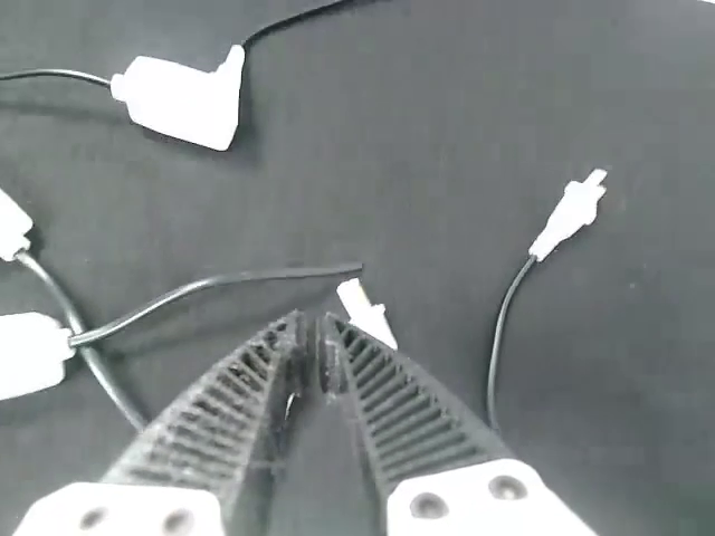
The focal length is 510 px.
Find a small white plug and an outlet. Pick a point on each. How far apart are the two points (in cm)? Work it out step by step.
Small white plug: at (363, 312), depth ≈ 22.8 cm
Outlet: at (180, 101), depth ≈ 23.3 cm
Difference in the image plane ≈ 12.7 cm
Depth difference = 23.3 - 22.8 = 0.5 cm
Distance = √(difference in the image plane² + depth difference²) = √(12.7² + 0.5²) = 12.7 cm
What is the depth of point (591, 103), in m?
0.278
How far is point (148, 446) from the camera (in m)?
0.087
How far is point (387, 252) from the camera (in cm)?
24.0
